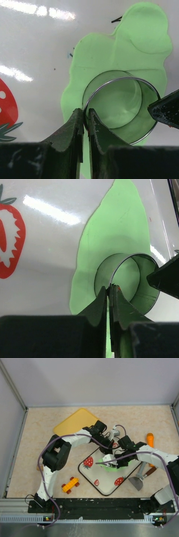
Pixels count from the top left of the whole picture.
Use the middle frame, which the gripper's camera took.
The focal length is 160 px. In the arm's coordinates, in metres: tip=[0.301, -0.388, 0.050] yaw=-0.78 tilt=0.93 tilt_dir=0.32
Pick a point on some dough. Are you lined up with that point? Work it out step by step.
Dough: pixel (118, 227)
Going straight down, the gripper lands at: (97, 284)
Gap right in the image ≈ 0.028 m
Gap up in the image ≈ 0.063 m
Image right, in the arm's axes = (cos(yaw), sin(yaw)) = (cos(-0.78), sin(-0.78)) = (0.711, -0.703)
Image up, in the arm's axes = (-sin(yaw), cos(yaw)) = (0.703, 0.711)
Move = gap right * image right + gap up * image up = 0.028 * (0.711, -0.703) + 0.063 * (0.703, 0.711) = (0.064, 0.025) m
Target = tip + move = (0.301, -0.388) + (0.064, 0.025) = (0.365, -0.363) m
Distance to move = sqrt(0.064^2 + 0.025^2) = 0.069 m
Lined up (within 0.02 m)? 0.069 >= 0.02, so no
